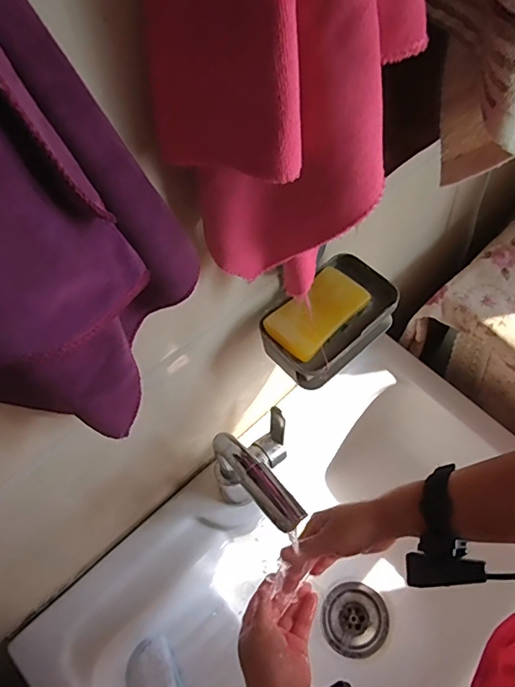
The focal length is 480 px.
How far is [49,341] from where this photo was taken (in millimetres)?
220

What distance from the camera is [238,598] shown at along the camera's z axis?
28.26 inches

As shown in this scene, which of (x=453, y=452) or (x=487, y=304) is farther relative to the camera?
(x=453, y=452)

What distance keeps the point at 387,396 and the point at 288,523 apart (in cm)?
38.6

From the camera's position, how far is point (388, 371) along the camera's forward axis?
0.711m

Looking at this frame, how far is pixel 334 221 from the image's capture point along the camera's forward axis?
1.002 feet

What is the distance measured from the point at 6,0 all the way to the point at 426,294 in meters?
0.755

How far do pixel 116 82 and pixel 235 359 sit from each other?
320 mm

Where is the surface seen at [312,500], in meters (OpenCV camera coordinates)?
(0.094, 0.266, 0.793)

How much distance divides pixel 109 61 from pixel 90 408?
18.9 cm

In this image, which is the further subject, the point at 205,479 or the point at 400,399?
the point at 400,399

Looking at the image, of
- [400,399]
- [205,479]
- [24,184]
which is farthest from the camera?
[400,399]

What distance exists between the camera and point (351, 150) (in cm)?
26.7

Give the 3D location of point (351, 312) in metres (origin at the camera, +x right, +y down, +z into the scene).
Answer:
(0.096, -0.030, 0.477)

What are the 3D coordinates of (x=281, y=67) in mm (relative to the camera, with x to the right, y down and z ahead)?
(11, -121, 220)

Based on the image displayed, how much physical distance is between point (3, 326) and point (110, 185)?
8.8 centimetres

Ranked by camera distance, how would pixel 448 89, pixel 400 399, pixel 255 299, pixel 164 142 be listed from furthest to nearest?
pixel 400 399, pixel 255 299, pixel 448 89, pixel 164 142

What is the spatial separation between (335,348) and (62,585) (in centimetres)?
45.0

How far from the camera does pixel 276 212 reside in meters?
0.301

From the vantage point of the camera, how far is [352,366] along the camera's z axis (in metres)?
0.732

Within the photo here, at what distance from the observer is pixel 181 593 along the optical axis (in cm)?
70.6

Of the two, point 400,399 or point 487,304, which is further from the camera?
point 400,399

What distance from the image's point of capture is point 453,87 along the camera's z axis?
1.173ft
